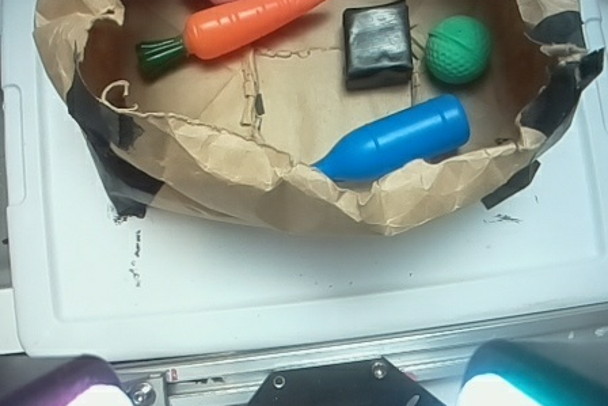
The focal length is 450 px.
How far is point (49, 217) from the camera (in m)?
0.30
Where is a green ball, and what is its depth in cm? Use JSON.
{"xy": [460, 42], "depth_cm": 26.1}
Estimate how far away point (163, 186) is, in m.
0.20
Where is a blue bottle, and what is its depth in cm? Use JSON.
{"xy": [430, 129], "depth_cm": 26.0}
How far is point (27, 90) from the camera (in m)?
0.31
